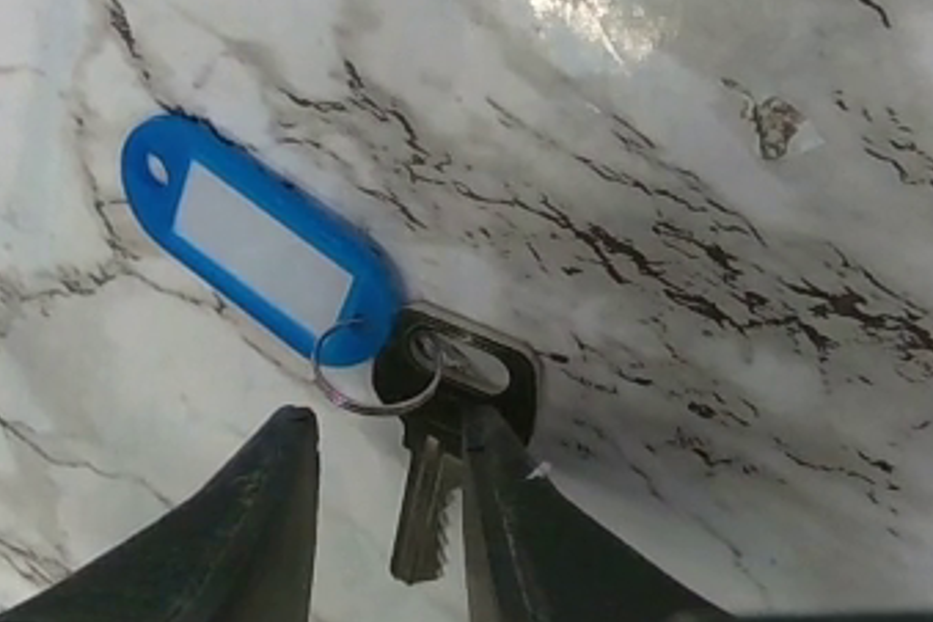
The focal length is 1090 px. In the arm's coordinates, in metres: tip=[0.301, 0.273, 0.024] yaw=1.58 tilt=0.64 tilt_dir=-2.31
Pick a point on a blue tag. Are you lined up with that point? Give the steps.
Blue tag: pixel (243, 227)
Where the gripper would land if it went straight down: (411, 405)
Offset right in the image ≈ -0.028 m
Offset up in the image ≈ 0.022 m
Image right, in the arm's axes = (cos(yaw), sin(yaw)) = (cos(1.58), sin(1.58)) = (-0.009, 1.000)
Image up, in the arm's axes = (-sin(yaw), cos(yaw)) = (-1.000, -0.009)
Move = offset right × image right + offset up × image up = -0.028 × (-0.009, 1.000) + 0.022 × (-1.000, -0.009) = (-0.022, -0.028) m
New position = tip + move = (0.301, 0.273) + (-0.022, -0.028) = (0.279, 0.245) m
Length of the move = √((-0.022)² + (-0.028)²) = 0.036 m
Lined up (within 0.02 m)? 0.036 ≥ 0.02, so no
